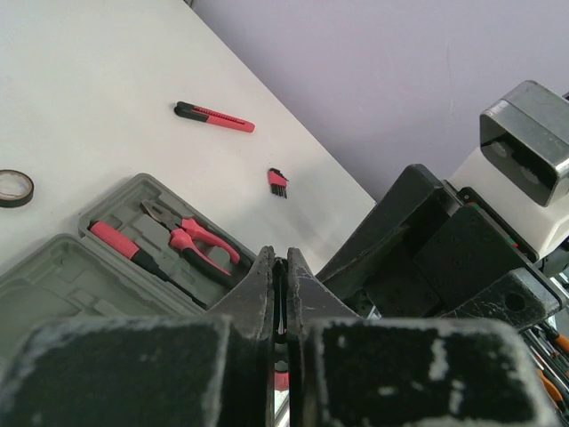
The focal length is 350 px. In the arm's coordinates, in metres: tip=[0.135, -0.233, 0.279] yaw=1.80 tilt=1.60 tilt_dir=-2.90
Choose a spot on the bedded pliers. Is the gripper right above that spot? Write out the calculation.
Bedded pliers: pixel (187, 231)
Where the gripper would land: (128, 397)
Gap right in the image ≈ 0.013 m
Gap up in the image ≈ 0.190 m
Image right, in the arm's axes = (cos(yaw), sin(yaw)) = (cos(1.80), sin(1.80)) = (-0.227, 0.974)
Image up, in the arm's axes = (-sin(yaw), cos(yaw)) = (-0.974, -0.227)
Move = gap right × image right + gap up × image up = 0.013 × (-0.227, 0.974) + 0.190 × (-0.974, -0.227) = (-0.188, -0.030) m
New position = tip + move = (0.135, -0.233) + (-0.188, -0.030) = (-0.053, -0.263) m
Distance to move = √((-0.188)² + (-0.030)²) = 0.190 m
Lined up (within 0.02 m)? 0.190 ≥ 0.02, so no
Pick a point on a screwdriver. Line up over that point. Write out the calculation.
Screwdriver: pixel (111, 236)
Where the gripper would land: (128, 397)
Gap right in the image ≈ -0.067 m
Gap up in the image ≈ 0.146 m
Image right, in the arm's axes = (cos(yaw), sin(yaw)) = (cos(1.80), sin(1.80)) = (-0.227, 0.974)
Image up, in the arm's axes = (-sin(yaw), cos(yaw)) = (-0.974, -0.227)
Move = gap right × image right + gap up × image up = -0.067 × (-0.227, 0.974) + 0.146 × (-0.974, -0.227) = (-0.127, -0.098) m
New position = tip + move = (0.135, -0.233) + (-0.127, -0.098) = (0.008, -0.331) m
Distance to move = √((-0.127)² + (-0.098)²) = 0.160 m
Lined up to begin with (within 0.02 m)? 0.160 ≥ 0.02, so no
